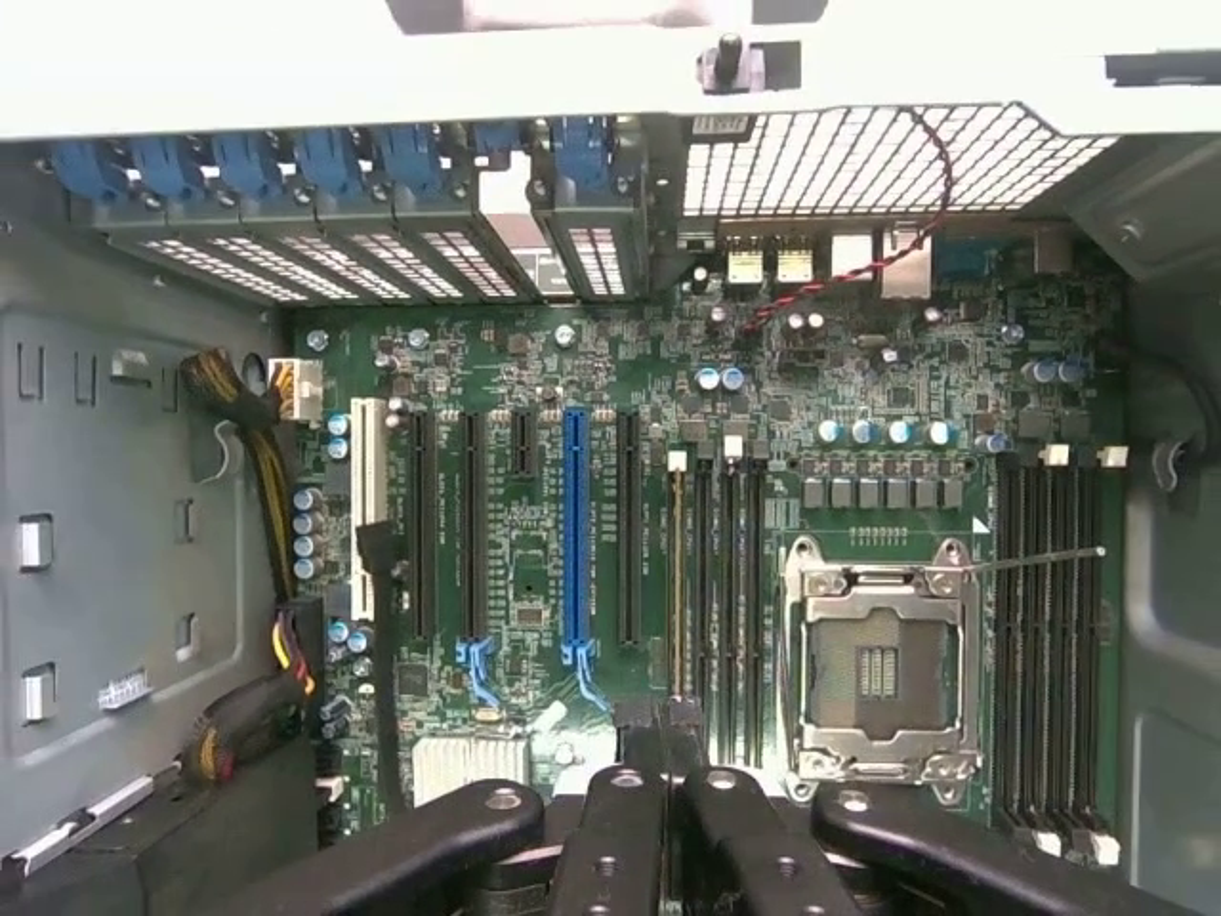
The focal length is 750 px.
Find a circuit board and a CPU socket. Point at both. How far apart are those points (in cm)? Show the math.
Circuit board: pixel (849, 428), depth: about 28.8 cm
CPU socket: pixel (884, 634), depth: about 28.6 cm
Offset in the image plane: about 8.0 cm
Depth offset = 28.8 - 28.6 = 0.2 cm
Total distance = sqrt(offset in the image plane^2 + depth offset^2) = sqrt(8.0^2 + 0.2^2) = 8.0 cm
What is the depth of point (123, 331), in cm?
21.8
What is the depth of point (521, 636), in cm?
29.9
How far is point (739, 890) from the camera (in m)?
0.08
